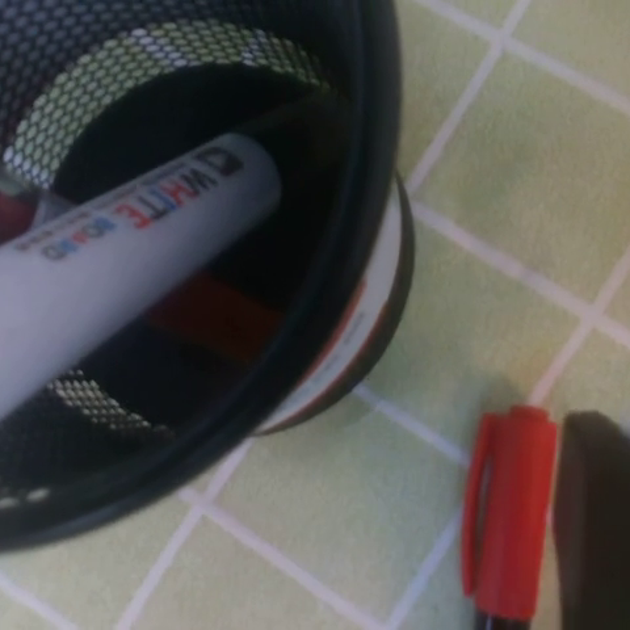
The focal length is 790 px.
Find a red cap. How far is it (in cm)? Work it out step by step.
Pixel: (512, 499)
Edges: (463, 511), (545, 522)
Span in pixels = √((545 - 463)² + (522 - 511)²) = 83 px
Physical span ≈ 1.7 cm
Distance from the camera = focal length · physical span / span in pixels = 790 · 1.7 / 83 = 16.2 cm
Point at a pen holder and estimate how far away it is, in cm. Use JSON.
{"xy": [370, 197], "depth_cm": 8.2}
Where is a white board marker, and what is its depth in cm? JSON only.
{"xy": [120, 290], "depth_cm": 10.2}
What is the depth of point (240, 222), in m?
0.13
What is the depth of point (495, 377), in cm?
17.2
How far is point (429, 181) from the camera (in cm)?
17.6
